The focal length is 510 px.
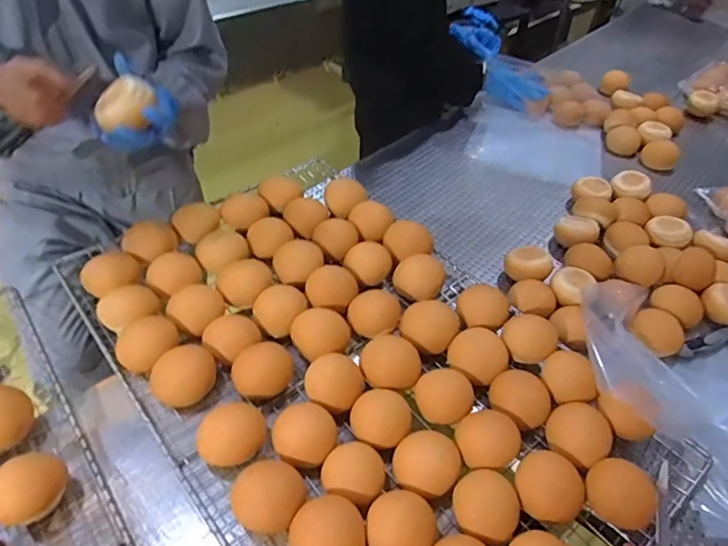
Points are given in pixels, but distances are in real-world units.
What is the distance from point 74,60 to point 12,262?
0.335 metres

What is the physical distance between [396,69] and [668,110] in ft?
2.256

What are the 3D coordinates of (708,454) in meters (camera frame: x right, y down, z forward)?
(0.443, 0.233, 0.616)

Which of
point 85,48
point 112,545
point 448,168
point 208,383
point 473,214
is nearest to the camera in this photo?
point 112,545

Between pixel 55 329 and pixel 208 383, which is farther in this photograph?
pixel 55 329

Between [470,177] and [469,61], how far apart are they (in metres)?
0.340

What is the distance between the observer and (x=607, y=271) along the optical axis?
34.30 inches

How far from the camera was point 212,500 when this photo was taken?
59.2 centimetres

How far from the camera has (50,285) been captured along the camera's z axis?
864 mm

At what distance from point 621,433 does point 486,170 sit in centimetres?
67.8

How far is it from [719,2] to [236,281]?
7.298ft

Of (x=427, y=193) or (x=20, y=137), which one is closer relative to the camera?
(x=20, y=137)

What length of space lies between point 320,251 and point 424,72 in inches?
28.83

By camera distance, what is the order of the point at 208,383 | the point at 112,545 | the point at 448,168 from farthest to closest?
1. the point at 448,168
2. the point at 208,383
3. the point at 112,545

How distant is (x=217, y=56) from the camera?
97.1 centimetres

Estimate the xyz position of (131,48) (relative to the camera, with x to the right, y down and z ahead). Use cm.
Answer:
(-36.5, -35.2, 84.7)

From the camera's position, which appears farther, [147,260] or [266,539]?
[147,260]

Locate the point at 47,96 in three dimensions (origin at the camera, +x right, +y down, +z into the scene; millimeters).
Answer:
(-395, -219, 674)

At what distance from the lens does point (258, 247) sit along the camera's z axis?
88.0 centimetres

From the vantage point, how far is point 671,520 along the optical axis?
1.872 ft

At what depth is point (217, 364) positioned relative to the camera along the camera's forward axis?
0.701m

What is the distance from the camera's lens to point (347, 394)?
65.4 cm

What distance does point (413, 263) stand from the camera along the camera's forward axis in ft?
2.559
